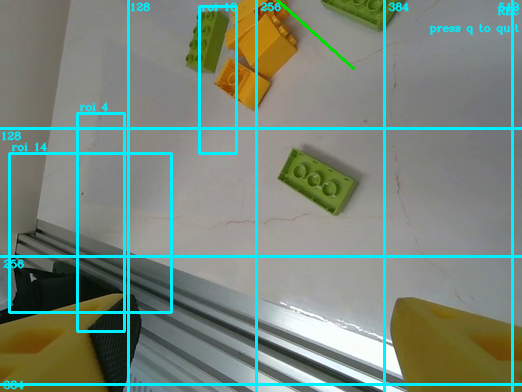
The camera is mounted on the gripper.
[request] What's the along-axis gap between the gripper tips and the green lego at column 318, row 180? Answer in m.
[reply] 0.177 m
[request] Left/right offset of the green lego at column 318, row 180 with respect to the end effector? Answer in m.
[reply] 0.046 m right
